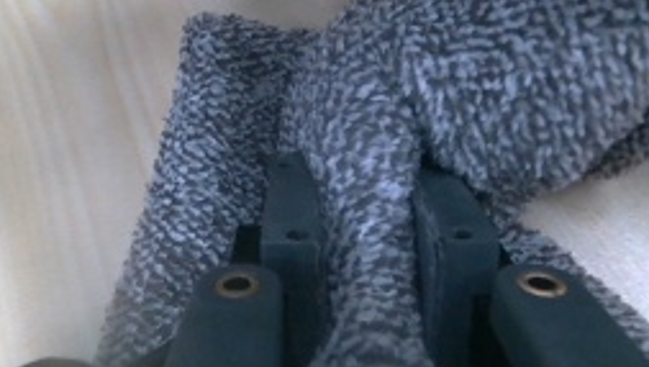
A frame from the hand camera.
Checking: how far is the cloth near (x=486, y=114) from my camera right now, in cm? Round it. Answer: 8 centimeters from the camera.
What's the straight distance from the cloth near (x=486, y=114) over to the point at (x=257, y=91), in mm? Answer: 42 millimeters
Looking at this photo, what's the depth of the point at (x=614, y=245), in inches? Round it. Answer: Close to 5 inches.
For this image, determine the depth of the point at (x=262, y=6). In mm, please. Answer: I'd estimate 160 millimeters.
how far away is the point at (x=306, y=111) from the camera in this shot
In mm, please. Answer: It's about 90 millimeters away.
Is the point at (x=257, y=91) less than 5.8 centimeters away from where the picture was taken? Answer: No.
